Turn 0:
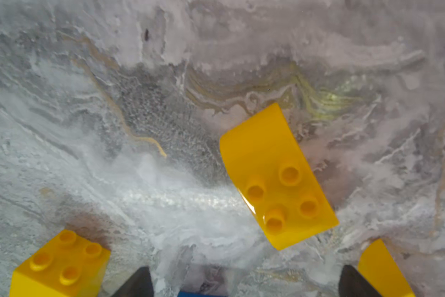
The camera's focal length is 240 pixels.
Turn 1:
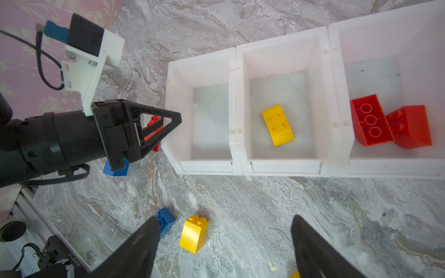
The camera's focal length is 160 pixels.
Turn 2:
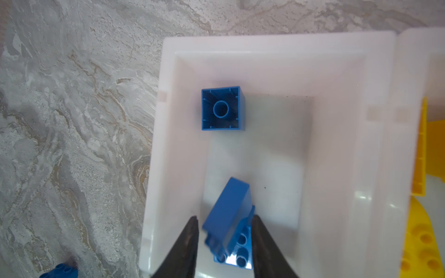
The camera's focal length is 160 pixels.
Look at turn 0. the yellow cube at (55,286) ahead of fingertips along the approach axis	1.6 centimeters
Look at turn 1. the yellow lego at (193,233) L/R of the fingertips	left
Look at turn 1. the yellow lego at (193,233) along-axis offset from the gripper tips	9.7 centimeters
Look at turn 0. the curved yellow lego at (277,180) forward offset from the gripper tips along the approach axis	2.2 centimeters
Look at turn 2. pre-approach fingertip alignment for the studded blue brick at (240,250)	right 1.4 centimeters, then down 4.2 centimeters
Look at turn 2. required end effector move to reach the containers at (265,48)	right 2.3 centimeters, then up 8.9 centimeters, then forward 3.2 centimeters
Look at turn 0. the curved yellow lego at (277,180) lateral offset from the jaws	right 1.6 centimeters
